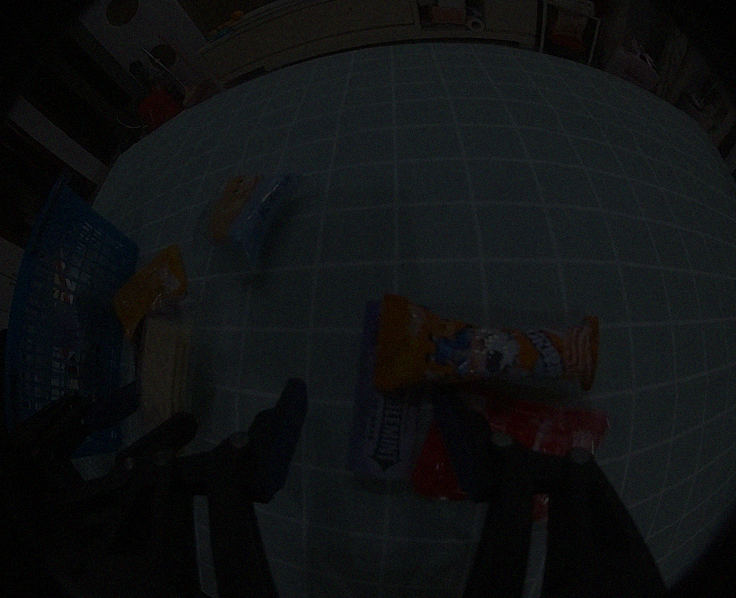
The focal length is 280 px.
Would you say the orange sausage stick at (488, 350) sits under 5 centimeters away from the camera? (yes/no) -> no
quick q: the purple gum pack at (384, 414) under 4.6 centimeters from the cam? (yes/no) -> no
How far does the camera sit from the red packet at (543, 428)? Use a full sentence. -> The depth of the red packet at (543, 428) is 10.5 centimeters.
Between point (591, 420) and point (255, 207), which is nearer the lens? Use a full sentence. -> Between point (255, 207) and point (591, 420), the lens is nearest to point (591, 420).
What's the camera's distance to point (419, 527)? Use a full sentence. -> Measured from the camera, point (419, 527) is 10.9 centimeters away.
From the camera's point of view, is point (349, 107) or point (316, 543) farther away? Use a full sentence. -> Of point (316, 543) and point (349, 107), the more distant from the viewpoint is point (349, 107).
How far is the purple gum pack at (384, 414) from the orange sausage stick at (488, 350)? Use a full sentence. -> The Euclidean distance from the purple gum pack at (384, 414) to the orange sausage stick at (488, 350) measures 4.8 centimeters.
